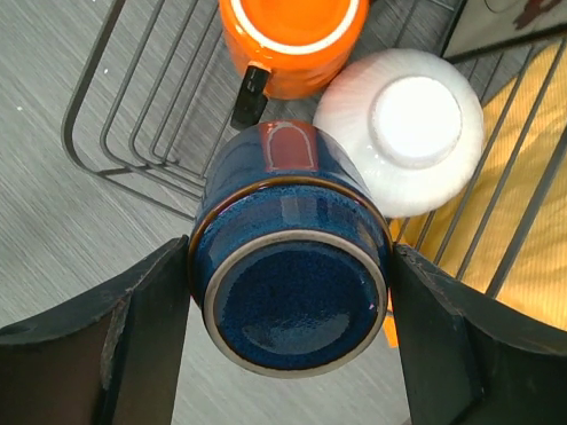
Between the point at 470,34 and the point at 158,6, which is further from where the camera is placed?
the point at 158,6

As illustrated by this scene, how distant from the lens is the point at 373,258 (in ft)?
0.389

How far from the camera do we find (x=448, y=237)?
0.301 metres

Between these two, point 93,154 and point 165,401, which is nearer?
point 165,401

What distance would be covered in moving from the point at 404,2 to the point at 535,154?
0.151 m

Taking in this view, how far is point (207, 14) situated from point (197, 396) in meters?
0.300

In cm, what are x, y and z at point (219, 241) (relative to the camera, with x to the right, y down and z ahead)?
(-1.7, 0.8, 12.1)

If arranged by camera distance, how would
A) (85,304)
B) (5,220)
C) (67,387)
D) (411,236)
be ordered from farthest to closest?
(5,220)
(411,236)
(85,304)
(67,387)

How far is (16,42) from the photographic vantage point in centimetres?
34.5

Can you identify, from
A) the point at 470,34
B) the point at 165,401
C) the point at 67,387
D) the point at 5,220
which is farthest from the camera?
the point at 5,220

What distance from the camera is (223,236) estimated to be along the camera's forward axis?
120mm

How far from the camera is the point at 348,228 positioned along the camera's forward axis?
11.9cm

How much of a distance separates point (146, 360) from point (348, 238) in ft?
0.182

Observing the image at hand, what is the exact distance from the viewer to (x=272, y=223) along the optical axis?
11.5cm

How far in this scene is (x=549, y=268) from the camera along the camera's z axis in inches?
9.78

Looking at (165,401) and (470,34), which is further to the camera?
(470,34)

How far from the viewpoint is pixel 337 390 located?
36.1cm

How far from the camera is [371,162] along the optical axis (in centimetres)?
27.0

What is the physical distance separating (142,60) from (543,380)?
1.152 feet

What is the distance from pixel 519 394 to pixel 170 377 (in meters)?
0.086

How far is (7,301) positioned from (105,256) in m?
0.086

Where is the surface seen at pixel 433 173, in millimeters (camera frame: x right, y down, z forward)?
(92, -24, 269)

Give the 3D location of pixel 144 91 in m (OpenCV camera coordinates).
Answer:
(-0.107, -0.094, 0.347)
